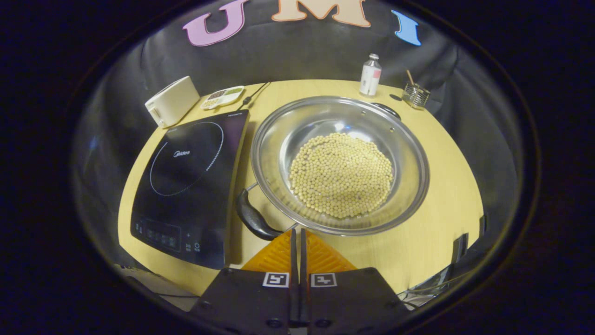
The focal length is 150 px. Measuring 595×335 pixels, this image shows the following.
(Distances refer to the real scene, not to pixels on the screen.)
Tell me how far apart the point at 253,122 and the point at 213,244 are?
1.084 feet

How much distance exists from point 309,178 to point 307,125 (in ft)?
0.410

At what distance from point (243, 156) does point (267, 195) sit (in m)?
0.162

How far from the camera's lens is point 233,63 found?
16.01 inches

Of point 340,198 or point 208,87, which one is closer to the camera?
point 340,198

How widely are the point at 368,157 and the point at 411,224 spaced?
16.9cm

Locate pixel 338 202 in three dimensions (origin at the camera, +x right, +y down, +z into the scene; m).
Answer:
(0.064, 0.057, 0.224)

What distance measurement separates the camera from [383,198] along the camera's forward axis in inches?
8.52

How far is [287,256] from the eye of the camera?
9.5cm

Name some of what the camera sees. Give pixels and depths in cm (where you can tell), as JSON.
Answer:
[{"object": "pot", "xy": [340, 164], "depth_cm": 26.7}, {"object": "desk", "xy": [437, 144]}, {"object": "induction cooktop", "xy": [192, 179], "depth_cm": 20.6}]

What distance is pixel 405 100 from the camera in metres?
0.417

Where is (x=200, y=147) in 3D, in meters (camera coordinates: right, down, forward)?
(-0.190, -0.051, 0.245)

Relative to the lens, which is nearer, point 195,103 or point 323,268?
point 323,268

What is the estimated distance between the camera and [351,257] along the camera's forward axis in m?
0.177

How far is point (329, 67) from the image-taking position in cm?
46.4

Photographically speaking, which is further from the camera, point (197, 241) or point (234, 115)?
point (234, 115)

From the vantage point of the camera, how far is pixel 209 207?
182 mm

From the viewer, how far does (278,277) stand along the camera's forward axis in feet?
0.206
